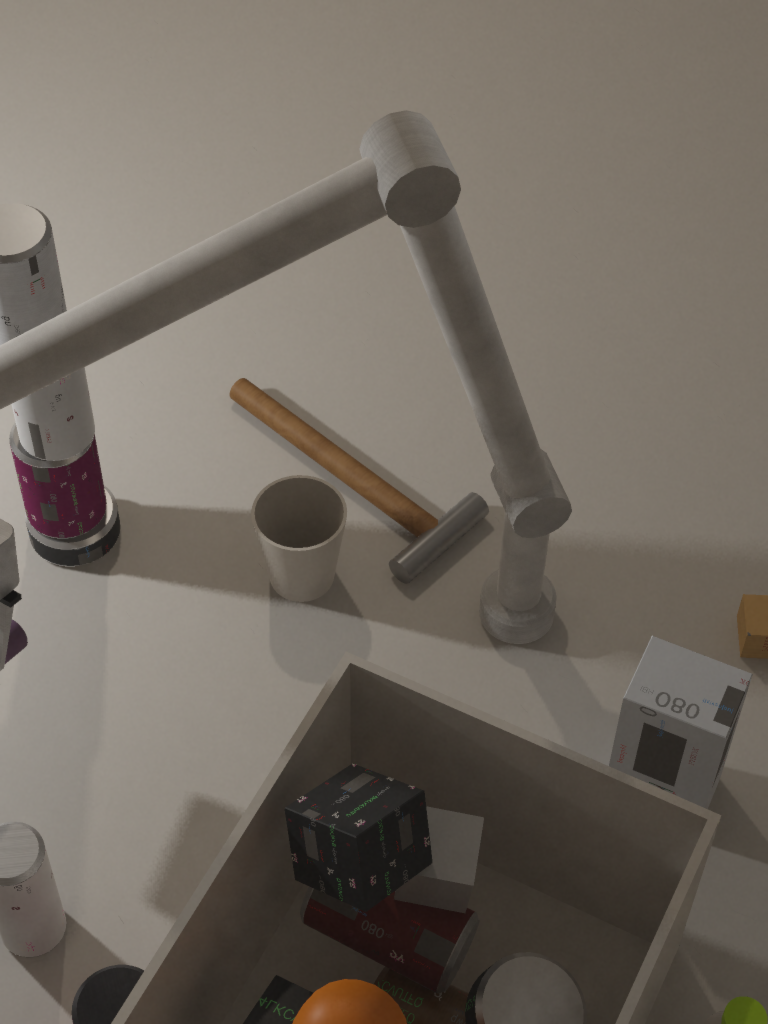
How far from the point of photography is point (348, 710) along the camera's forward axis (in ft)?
4.62

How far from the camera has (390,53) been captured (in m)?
2.15

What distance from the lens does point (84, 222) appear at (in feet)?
6.45

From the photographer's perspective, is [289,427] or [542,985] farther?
[289,427]

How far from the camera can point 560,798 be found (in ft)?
4.45

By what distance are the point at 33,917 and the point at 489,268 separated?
2.857 feet

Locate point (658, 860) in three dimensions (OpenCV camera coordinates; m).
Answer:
(0.205, 0.260, 1.356)

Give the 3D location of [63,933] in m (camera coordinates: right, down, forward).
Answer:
(-0.256, 0.337, 1.452)

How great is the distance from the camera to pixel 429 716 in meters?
1.36

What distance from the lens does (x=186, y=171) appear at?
79.48 inches

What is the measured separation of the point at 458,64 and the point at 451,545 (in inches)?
28.18

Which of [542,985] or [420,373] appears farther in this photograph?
[420,373]

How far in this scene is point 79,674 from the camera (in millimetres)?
1611

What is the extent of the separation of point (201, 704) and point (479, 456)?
1.250 feet

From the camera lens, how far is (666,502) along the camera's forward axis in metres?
1.74

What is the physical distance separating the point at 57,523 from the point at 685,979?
2.207 ft

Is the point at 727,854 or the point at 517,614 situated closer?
the point at 727,854
